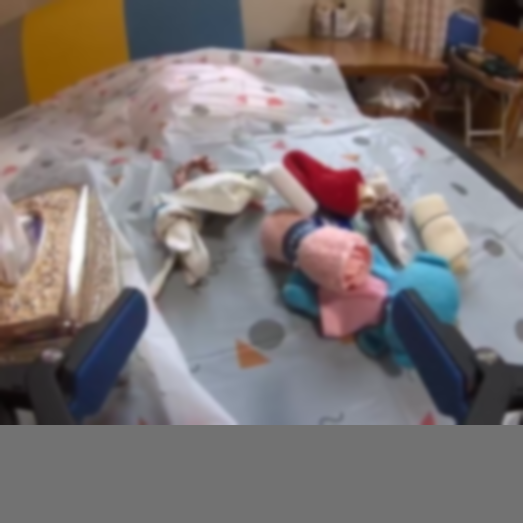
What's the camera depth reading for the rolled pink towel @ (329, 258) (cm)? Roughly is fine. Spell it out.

twenty-three centimetres

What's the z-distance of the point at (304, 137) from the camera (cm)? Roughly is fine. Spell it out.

fifty centimetres

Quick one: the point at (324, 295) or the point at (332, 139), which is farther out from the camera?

the point at (332, 139)

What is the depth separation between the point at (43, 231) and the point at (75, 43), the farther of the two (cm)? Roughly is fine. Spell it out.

fifty-three centimetres

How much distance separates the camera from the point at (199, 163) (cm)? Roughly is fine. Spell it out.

forty-one centimetres

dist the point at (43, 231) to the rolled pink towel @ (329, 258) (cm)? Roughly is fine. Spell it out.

twenty-three centimetres

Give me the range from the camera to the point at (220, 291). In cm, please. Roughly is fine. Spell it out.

twenty-nine centimetres

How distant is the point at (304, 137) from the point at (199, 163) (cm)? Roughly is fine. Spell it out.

nineteen centimetres

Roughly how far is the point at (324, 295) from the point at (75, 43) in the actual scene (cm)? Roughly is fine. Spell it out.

one hundred centimetres

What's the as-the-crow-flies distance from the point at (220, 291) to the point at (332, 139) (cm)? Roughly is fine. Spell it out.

thirty-three centimetres

